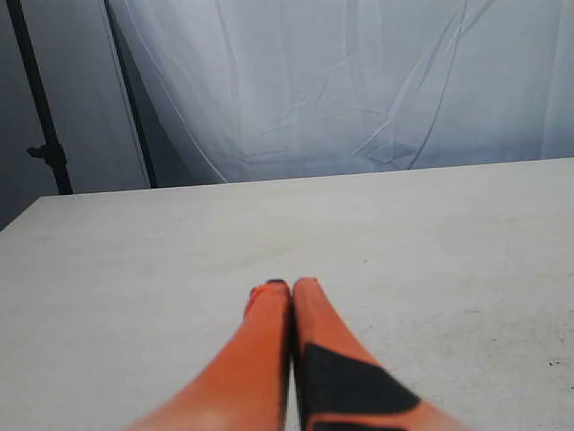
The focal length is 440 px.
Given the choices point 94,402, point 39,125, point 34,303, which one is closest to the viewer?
point 94,402

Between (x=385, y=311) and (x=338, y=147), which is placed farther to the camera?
(x=338, y=147)

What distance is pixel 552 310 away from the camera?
0.413 meters

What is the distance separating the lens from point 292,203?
0.663 metres

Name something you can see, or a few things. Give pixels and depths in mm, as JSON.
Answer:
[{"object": "black stand pole", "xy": [40, 100], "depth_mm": 735}]

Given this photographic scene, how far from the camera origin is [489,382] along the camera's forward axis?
1.143 ft

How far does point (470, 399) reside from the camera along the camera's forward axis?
337 mm

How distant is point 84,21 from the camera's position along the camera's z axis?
0.779 metres

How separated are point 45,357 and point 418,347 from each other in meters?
0.336

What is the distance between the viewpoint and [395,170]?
0.780m

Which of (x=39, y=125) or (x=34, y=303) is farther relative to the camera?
(x=39, y=125)

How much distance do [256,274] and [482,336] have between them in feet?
0.772

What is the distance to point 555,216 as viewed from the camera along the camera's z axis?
0.567 m

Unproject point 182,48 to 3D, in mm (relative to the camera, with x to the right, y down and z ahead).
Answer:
(-169, -243, 731)

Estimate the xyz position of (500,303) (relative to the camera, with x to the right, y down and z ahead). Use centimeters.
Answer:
(20.6, 10.3, 42.8)

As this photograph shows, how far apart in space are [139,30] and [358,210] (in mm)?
463

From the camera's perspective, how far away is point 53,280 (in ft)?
1.713

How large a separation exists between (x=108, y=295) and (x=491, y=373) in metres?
0.383
